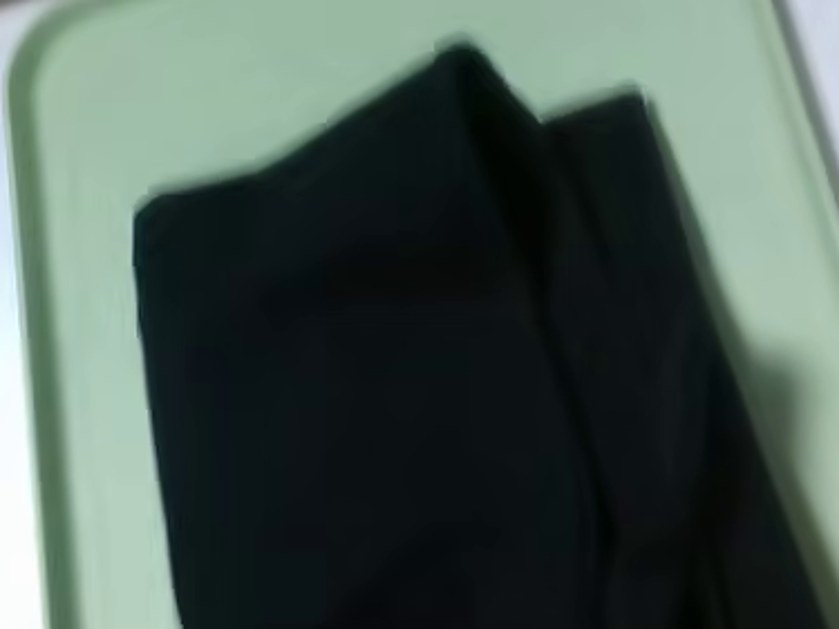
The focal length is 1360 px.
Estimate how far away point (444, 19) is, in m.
0.466
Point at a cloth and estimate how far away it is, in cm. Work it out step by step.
Pixel: (477, 531)
Endpoints: (164, 499), (736, 392)
Span in pixels = sqrt((736 - 164)^2 + (499 - 392)^2) = 582 px
Actual span ≈ 16.8 cm
Depth = focal length * actual span / span in pixels = 1360 * 16.8 / 582 = 39.3 cm
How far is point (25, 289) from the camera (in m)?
0.489
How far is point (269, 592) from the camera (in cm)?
37.6
